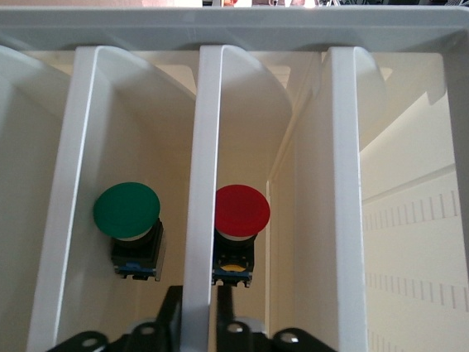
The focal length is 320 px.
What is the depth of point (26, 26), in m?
0.166
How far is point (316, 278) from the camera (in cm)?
16.6
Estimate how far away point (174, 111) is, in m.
0.236
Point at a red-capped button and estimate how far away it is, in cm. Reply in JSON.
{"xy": [241, 208], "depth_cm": 19.0}
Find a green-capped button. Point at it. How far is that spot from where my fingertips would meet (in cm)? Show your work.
Where the fingertips would meet: pixel (201, 304), depth ≈ 16.4 cm
Green-capped button: pixel (128, 208), depth ≈ 18.6 cm
Forward = object depth - fingertip depth = 18.6 - 16.4 = 2.2 cm
Right of the fingertips ≈ -4.4 cm
Down from the fingertips ≈ -4.8 cm
Total distance = sqrt(forward^2 + right^2 + down^2) = sqrt(2.2^2 + (-4.4)^2 + (-4.8)^2) = 6.9 cm
